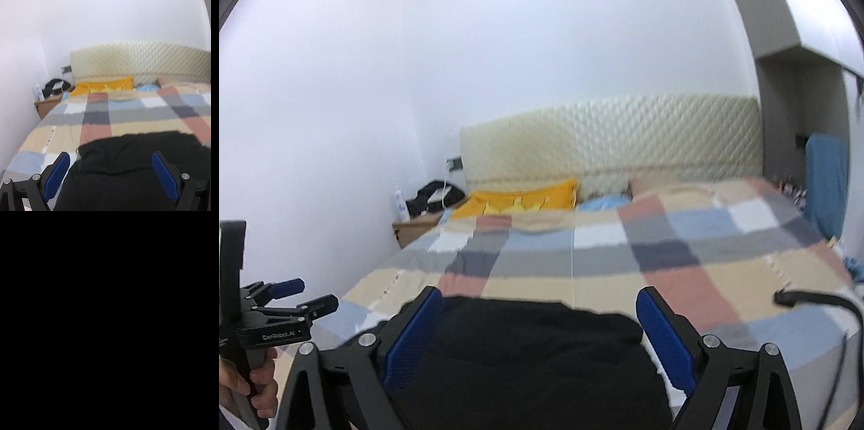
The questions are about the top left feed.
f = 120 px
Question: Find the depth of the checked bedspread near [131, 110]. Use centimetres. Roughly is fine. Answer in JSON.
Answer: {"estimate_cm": 77}

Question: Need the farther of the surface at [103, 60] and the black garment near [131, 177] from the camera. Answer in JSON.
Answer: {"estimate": "surface at [103, 60]"}

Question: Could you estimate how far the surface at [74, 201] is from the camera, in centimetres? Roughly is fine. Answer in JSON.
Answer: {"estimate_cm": 17}

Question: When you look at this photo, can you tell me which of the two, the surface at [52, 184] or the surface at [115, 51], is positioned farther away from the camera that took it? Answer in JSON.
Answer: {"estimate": "surface at [115, 51]"}

